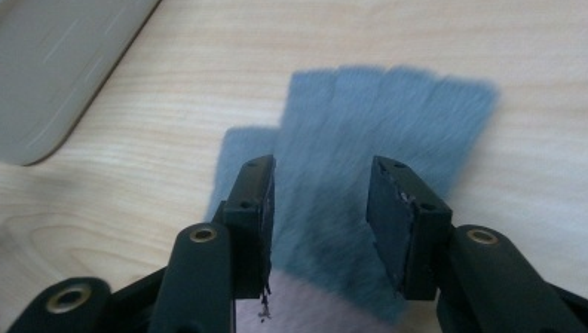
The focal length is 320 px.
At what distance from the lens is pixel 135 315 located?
6.3 centimetres

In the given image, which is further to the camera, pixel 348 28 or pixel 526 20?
pixel 348 28

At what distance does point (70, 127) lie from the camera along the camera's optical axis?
0.714 feet

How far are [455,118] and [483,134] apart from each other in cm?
1.8

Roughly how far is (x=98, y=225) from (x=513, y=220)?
192 mm

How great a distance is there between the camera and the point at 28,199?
198 mm

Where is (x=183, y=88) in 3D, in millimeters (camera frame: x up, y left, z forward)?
(50, 71, 206)

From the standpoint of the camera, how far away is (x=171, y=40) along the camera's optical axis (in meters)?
0.237

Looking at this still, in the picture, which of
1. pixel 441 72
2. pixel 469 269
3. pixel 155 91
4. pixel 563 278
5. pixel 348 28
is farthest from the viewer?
pixel 155 91

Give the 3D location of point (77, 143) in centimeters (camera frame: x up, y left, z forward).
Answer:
(1.5, 14.3, 21.1)

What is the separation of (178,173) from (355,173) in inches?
3.83

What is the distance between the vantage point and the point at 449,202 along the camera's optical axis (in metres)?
0.123

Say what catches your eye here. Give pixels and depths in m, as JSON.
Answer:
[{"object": "empty grey bin", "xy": [49, 58], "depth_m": 0.198}]

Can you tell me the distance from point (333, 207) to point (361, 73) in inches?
2.76

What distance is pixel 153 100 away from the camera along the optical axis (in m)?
0.209

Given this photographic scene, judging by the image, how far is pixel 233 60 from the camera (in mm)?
205

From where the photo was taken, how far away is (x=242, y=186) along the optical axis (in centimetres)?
8.5

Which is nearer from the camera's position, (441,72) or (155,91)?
(441,72)
